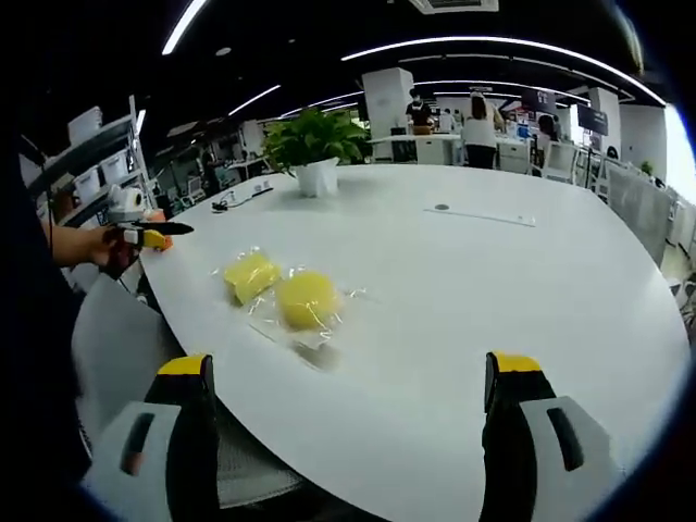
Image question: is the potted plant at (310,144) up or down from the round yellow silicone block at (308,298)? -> Up
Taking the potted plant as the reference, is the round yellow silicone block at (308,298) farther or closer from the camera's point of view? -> Closer
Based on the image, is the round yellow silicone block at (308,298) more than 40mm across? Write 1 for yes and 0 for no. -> 1
